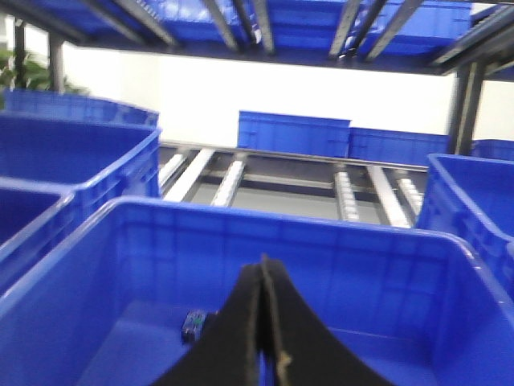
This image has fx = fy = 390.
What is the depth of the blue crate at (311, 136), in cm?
149.6
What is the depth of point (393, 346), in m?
0.513
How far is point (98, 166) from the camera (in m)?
0.840
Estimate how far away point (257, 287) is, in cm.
9.6
